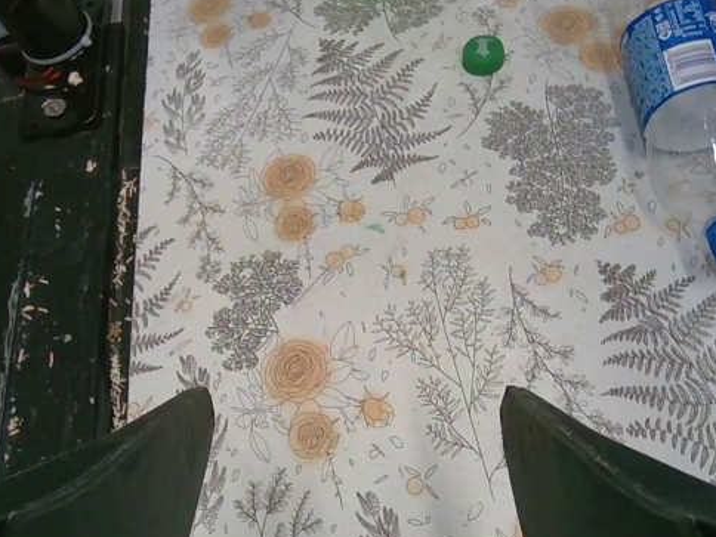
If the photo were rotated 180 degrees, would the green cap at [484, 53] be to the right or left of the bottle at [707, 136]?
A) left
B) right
B
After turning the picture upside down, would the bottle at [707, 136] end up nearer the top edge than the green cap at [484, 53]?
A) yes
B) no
A
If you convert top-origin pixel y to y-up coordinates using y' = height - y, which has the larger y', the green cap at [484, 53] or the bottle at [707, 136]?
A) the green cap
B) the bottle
A
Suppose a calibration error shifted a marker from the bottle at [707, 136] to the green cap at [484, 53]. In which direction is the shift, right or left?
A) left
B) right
A
